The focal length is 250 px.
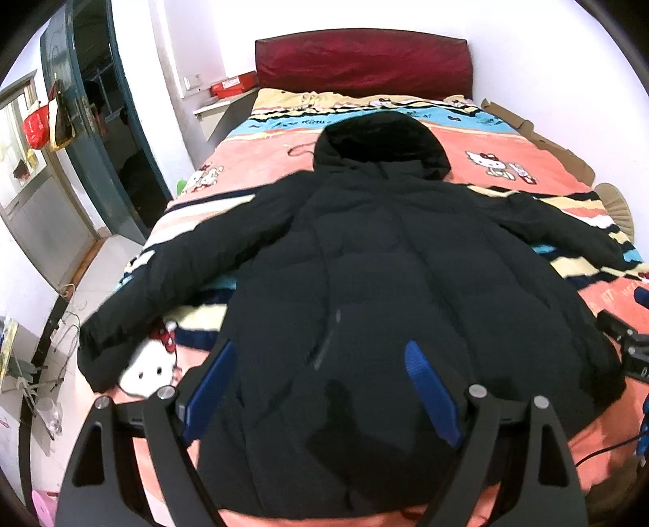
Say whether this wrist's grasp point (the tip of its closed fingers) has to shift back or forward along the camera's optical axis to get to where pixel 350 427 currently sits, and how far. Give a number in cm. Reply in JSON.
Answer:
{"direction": "forward", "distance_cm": 3.9}

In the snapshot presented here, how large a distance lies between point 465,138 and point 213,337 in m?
1.113

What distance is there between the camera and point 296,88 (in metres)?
1.280

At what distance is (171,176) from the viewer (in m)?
1.201

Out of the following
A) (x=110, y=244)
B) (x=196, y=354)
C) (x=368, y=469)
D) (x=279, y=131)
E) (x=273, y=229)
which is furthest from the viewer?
(x=110, y=244)

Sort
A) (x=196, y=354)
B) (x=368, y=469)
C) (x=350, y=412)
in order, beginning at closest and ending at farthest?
(x=368, y=469), (x=350, y=412), (x=196, y=354)

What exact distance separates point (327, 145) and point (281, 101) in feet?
3.731

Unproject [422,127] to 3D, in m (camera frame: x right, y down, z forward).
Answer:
(0.242, -0.350, 0.494)

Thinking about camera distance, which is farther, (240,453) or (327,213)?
(327,213)

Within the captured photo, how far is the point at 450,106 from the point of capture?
1.087 m

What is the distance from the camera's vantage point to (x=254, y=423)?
0.615 ft

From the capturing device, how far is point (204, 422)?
0.227 feet

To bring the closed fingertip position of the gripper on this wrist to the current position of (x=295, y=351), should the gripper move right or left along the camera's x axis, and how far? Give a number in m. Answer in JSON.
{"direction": "left", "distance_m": 0.026}

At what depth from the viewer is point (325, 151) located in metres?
0.488

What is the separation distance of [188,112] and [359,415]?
1.545 metres

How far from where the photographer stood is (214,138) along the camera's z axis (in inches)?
50.00

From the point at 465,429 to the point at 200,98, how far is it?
5.572 feet

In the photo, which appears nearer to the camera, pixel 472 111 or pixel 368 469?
pixel 368 469

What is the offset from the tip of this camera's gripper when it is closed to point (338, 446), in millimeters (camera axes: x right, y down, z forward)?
(13, 100, 29)

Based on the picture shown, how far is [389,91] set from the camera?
1.258 metres

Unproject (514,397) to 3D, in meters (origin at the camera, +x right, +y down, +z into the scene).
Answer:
(0.181, 0.117, 0.160)

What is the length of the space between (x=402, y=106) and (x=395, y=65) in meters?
0.396

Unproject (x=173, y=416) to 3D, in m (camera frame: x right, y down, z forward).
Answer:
(-0.049, 0.047, 0.061)

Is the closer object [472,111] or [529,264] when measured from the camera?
[529,264]

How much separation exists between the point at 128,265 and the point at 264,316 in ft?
1.611

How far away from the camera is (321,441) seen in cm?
16.5

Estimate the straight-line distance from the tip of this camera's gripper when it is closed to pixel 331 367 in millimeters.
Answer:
95
